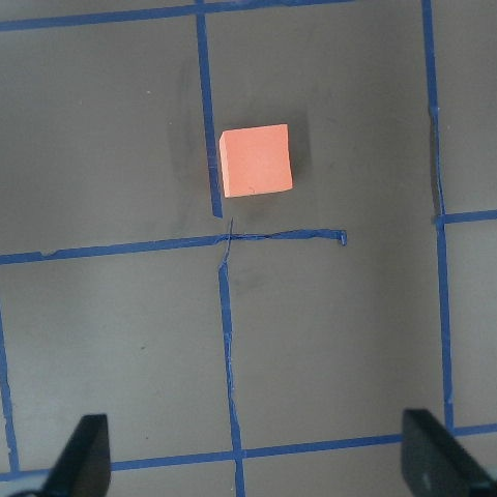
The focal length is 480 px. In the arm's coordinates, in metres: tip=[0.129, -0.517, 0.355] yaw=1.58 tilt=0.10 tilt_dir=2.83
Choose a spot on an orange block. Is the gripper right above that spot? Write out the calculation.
Orange block: pixel (254, 152)
Spot straight below the gripper: (220, 300)
Error right in the picture: about 0.032 m
Error up in the picture: about 0.146 m
Picture right, in the arm's axes = (cos(yaw), sin(yaw)) = (cos(1.58), sin(1.58)) = (-0.009, 1.000)
Picture up, in the arm's axes = (-sin(yaw), cos(yaw)) = (-1.000, -0.009)
Move = error right * picture right + error up * picture up = 0.032 * (-0.009, 1.000) + 0.146 * (-1.000, -0.009) = (-0.146, 0.031) m
Target = tip + move = (0.129, -0.517) + (-0.146, 0.031) = (-0.017, -0.486) m
Distance to move = sqrt((-0.146)^2 + 0.031^2) = 0.149 m
Lined up (within 0.02 m)? 0.149 >= 0.02, so no
